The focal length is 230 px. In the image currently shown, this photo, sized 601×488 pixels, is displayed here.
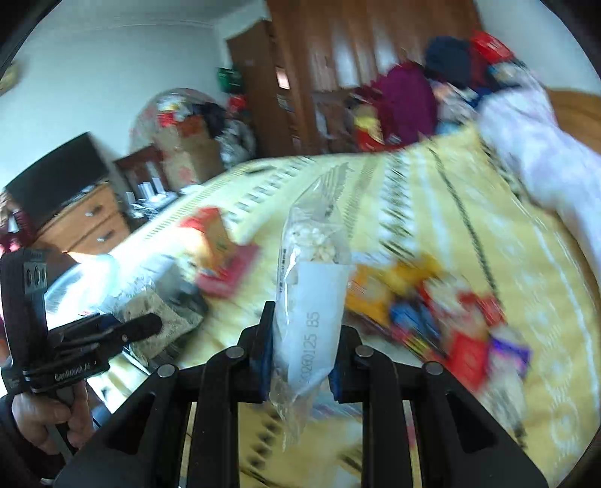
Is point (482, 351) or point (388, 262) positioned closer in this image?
point (482, 351)

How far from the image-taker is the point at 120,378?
262 millimetres

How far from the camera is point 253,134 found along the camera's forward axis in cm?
251.3

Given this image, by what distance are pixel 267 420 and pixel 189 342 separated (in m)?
0.203

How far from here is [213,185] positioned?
1.109 metres

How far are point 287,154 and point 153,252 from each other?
2.067 meters

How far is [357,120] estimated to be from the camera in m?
1.431

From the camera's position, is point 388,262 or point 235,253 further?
point 235,253

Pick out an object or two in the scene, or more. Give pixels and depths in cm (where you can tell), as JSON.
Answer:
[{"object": "rolled pale-purple quilt", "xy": [537, 150]}, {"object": "dark screen", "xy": [61, 175]}, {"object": "wooden wardrobe", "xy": [338, 56], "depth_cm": 139.8}]

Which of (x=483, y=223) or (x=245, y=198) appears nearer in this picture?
(x=483, y=223)

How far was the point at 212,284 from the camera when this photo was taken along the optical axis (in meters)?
0.453

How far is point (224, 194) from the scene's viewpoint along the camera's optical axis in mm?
942

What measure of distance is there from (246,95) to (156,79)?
1145mm

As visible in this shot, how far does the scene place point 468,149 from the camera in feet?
2.663

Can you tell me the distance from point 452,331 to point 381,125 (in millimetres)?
1457

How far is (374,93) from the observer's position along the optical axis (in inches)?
48.34

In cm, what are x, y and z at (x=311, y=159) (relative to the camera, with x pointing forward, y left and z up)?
(116.3, -6.3, 48.0)

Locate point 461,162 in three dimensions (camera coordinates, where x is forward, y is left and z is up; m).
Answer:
(0.765, -0.697, 0.377)
